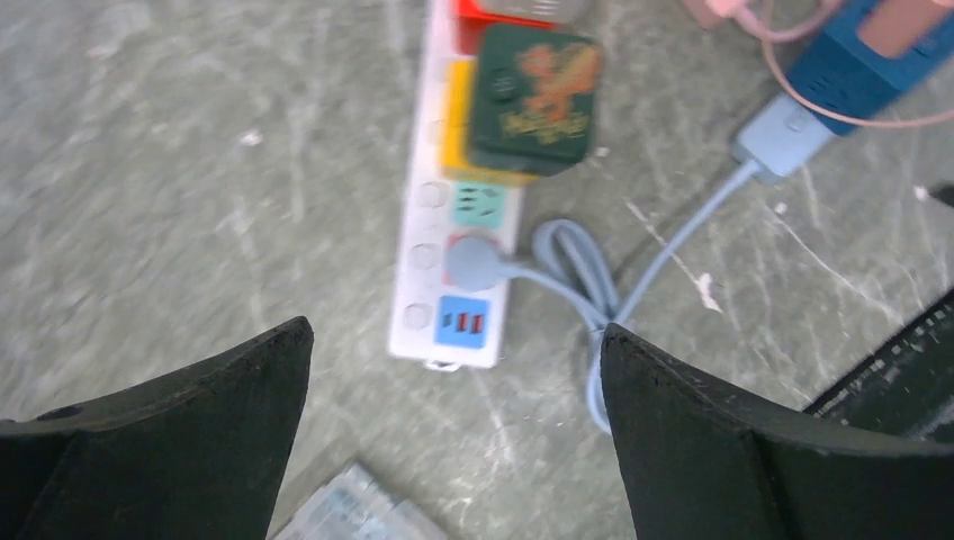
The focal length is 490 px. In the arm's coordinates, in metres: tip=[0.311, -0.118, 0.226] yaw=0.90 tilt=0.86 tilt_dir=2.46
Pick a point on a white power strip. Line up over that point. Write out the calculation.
White power strip: at (446, 320)
Spot straight below the gripper: (465, 291)
Offset right in the picture ≈ -0.014 m
Offset up in the picture ≈ -0.021 m
Picture right, in the arm's axes = (cos(yaw), sin(yaw)) = (cos(0.90), sin(0.90)) = (0.622, 0.783)
Picture up, in the arm's axes = (-sin(yaw), cos(yaw)) = (-0.783, 0.622)
Move = offset right · picture right + offset up · picture up = -0.014 · (0.622, 0.783) + (-0.021) · (-0.783, 0.622) = (0.008, -0.024) m
Target = tip + move = (0.311, -0.118) + (0.008, -0.024) = (0.319, -0.142) m
Length of the move = √(0.008² + (-0.024)²) = 0.025 m
Lined up before moving (within 0.02 m)? 0.025 ≥ 0.02, so no
